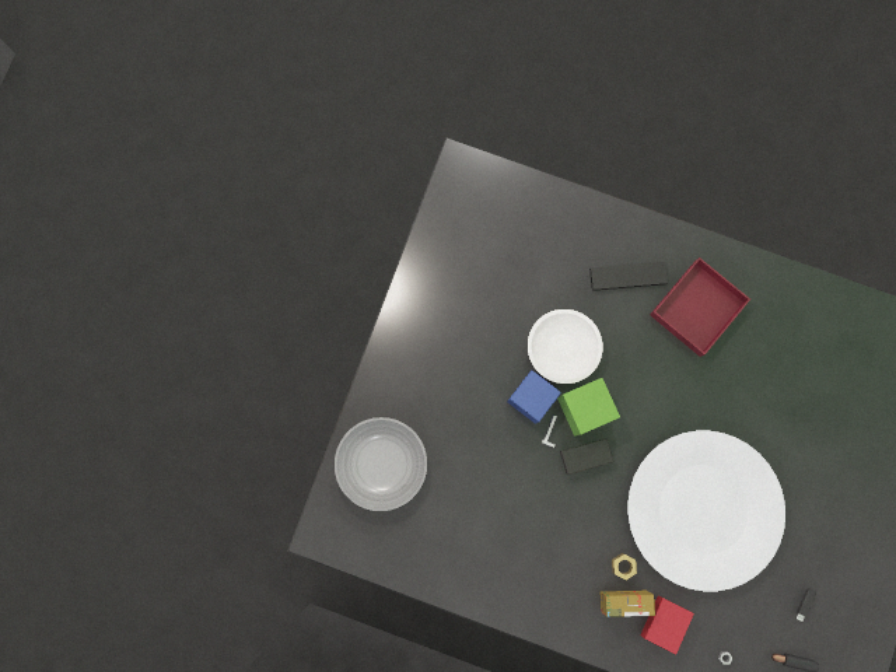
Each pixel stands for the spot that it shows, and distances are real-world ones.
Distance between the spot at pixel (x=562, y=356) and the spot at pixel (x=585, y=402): 3.1in
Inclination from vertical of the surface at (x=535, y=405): 89 degrees
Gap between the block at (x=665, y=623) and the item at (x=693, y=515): 0.8in
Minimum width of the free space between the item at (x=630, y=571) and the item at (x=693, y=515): 0.4in
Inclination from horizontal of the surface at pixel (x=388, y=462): 0 degrees
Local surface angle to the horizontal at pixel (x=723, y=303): 0 degrees
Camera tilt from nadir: 9 degrees
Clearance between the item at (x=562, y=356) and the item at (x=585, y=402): 0.3in
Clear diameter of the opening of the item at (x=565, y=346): 3.2in
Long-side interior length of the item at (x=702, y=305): 3.4in
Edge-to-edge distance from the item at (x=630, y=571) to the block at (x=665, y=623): 1.5in
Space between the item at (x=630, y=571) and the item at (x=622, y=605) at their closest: 0.5in
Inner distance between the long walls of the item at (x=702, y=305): 3.0in
